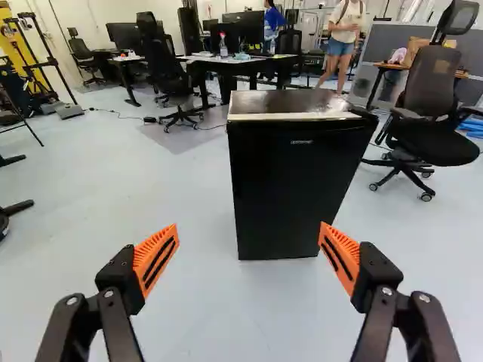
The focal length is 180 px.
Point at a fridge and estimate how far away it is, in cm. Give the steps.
Location: (297, 185)
Edge pixels: (230, 176), (355, 173)
Size in pixels = sqrt((355 - 230)**2 + (176 - 173)**2) = 125 px
Physical size ~ 45.7 cm
Depth = focal length * physical size / size in pixels = 180 * 45.7 / 125 = 65.8 cm
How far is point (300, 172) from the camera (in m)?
0.646
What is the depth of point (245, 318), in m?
0.800
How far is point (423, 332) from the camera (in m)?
0.084
